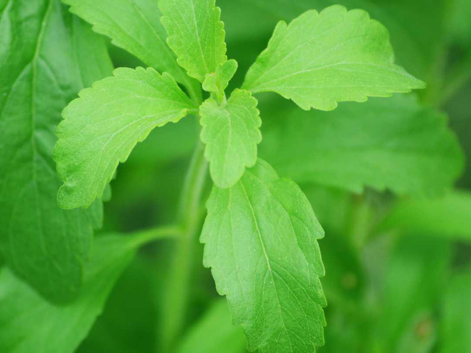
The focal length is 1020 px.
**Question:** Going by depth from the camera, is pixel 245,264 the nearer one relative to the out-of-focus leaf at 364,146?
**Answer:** Yes.

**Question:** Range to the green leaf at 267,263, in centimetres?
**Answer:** Roughly 17.7 cm.

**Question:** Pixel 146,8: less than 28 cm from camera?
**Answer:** Yes.

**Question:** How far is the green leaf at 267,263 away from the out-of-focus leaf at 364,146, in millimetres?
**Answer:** Roughly 62 mm.

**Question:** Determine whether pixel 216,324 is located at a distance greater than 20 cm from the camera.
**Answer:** Yes.

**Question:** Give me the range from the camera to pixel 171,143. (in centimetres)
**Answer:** Roughly 29.2 cm.

